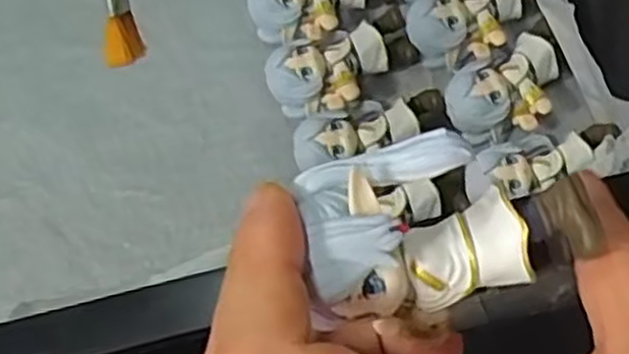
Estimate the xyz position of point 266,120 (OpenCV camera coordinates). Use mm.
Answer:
(-21, -25, 348)

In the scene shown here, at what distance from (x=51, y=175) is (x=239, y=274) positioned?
0.231 m

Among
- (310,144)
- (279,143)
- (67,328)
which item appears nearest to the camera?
(67,328)

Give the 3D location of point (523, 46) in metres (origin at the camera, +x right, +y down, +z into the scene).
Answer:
(0.087, -0.055, 0.321)

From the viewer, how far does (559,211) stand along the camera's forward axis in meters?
0.151

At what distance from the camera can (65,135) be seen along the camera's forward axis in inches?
13.94

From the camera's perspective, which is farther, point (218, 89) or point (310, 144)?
point (218, 89)

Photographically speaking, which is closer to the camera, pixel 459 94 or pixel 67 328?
pixel 67 328

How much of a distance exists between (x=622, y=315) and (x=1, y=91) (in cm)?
30.0

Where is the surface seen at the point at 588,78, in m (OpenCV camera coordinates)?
(0.112, -0.040, 0.313)

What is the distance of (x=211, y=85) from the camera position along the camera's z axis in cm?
36.0

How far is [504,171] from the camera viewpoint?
0.299 meters

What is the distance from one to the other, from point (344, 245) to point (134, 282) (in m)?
0.199

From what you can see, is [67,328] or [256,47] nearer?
[67,328]

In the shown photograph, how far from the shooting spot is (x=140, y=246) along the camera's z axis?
1.100 ft

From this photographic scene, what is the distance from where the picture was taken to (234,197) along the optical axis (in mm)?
337

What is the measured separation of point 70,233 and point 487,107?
0.179 metres

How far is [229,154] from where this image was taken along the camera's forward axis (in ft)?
1.133

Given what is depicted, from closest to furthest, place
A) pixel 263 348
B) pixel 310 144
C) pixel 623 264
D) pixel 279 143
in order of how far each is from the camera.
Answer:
pixel 263 348, pixel 623 264, pixel 310 144, pixel 279 143

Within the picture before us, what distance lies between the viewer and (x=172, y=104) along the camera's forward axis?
1.173 feet

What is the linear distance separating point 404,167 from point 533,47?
18.4 cm

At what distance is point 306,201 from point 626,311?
0.065 meters

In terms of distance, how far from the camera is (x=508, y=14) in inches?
13.32
